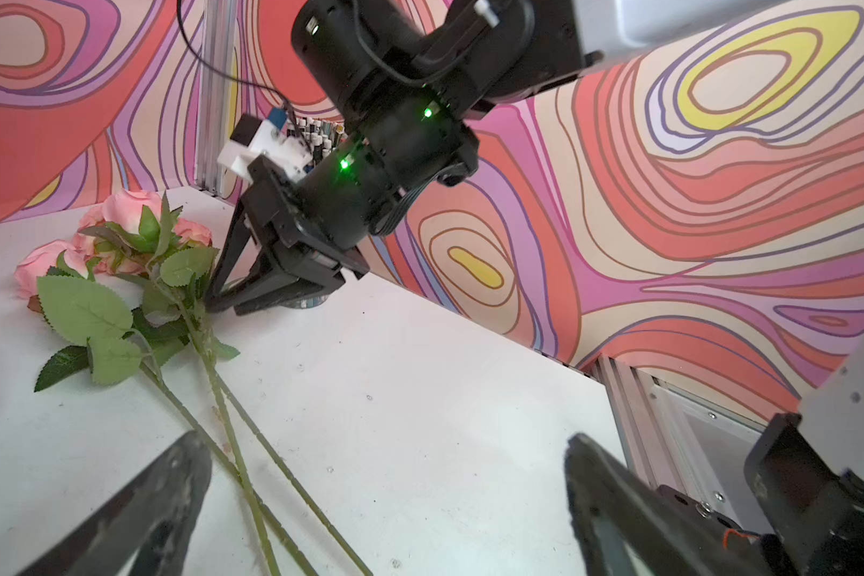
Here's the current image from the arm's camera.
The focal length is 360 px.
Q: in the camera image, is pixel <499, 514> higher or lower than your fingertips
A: lower
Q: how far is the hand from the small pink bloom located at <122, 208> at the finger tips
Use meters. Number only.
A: 0.347
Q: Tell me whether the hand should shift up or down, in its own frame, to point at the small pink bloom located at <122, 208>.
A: down
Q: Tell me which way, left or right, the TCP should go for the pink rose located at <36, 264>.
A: left
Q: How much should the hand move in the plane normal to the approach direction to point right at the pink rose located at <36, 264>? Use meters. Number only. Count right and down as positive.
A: [-0.299, 0.064]
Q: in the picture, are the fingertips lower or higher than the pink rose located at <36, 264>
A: lower
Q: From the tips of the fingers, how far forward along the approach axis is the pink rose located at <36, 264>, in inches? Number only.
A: 8.3
